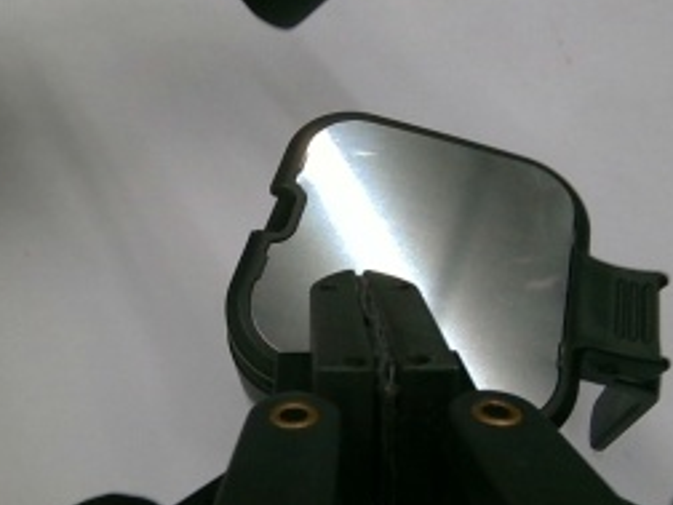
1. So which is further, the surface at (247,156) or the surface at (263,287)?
The surface at (247,156).
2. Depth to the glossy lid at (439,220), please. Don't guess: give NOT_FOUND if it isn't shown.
Around 12.1cm.
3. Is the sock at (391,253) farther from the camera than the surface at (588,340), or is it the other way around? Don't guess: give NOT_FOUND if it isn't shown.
NOT_FOUND
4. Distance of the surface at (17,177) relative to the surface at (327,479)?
Around 24.3cm.
